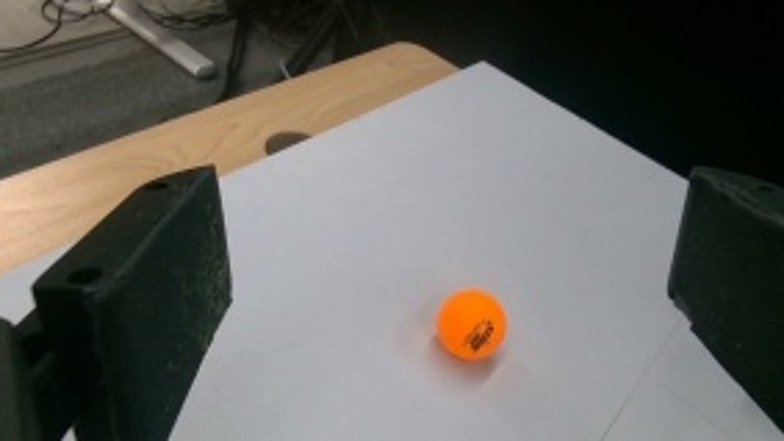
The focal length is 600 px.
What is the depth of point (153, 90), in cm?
166.7
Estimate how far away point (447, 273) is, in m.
0.404
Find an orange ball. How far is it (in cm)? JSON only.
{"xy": [472, 317], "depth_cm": 33.1}
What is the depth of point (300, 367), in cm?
32.7
